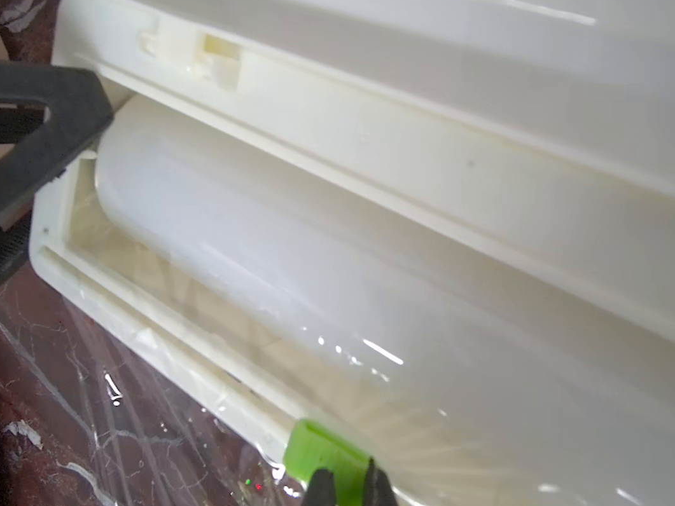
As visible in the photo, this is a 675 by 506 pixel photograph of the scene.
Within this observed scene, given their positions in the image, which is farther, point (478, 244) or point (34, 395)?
point (34, 395)

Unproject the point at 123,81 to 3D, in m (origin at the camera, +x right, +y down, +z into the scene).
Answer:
(-0.054, -0.040, 0.108)

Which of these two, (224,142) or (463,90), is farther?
(224,142)

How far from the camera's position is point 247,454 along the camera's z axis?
0.227 meters

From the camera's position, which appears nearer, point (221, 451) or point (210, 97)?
point (210, 97)

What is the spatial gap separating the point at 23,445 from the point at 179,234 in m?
0.334

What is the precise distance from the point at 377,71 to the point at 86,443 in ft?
1.049

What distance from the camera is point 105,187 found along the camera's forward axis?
12.3 centimetres

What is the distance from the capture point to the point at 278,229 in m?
0.095

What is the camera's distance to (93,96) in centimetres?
11.1

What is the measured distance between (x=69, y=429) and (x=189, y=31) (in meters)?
0.307

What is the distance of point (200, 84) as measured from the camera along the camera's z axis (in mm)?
96

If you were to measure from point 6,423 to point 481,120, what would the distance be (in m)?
0.427

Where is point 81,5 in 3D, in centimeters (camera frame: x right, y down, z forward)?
(-6.3, -5.7, 10.5)

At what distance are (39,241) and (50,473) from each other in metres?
0.272

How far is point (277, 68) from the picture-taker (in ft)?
0.277

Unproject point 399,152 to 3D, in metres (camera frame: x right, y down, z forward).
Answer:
(0.011, -0.016, 0.074)

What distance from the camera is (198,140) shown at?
10.3 centimetres

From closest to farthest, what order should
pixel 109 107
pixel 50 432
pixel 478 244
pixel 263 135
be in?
pixel 478 244 → pixel 263 135 → pixel 109 107 → pixel 50 432

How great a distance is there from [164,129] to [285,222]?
42 mm

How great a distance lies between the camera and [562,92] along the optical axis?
0.064 m

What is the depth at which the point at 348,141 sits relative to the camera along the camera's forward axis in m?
0.079

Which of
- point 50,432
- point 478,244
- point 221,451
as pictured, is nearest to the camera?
point 478,244
